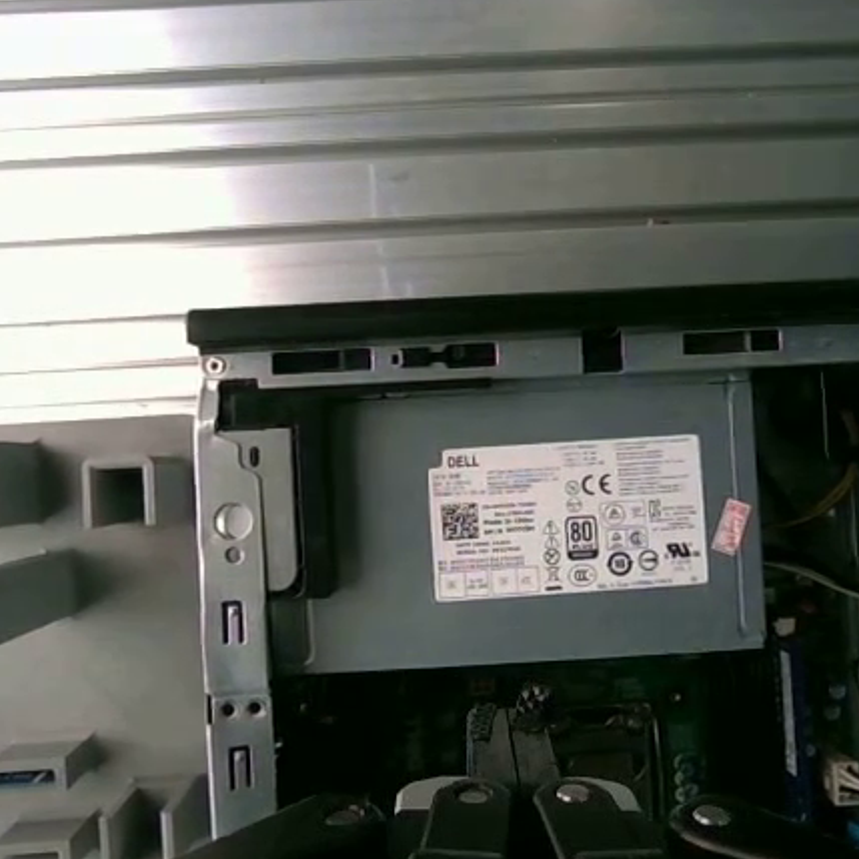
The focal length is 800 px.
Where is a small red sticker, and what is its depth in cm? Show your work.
Location: (733, 521)
Edges: (723, 554), (740, 500)
Apparent size = sqrt((740 - 723)**2 + (554 - 500)**2) = 57 px
Real size ~ 1.6 cm
Distance = focal length * real size / apparent size = 800 * 1.6 / 57 = 22.5 cm
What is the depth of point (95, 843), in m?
0.363
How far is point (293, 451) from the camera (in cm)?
21.1
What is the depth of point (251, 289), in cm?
38.0
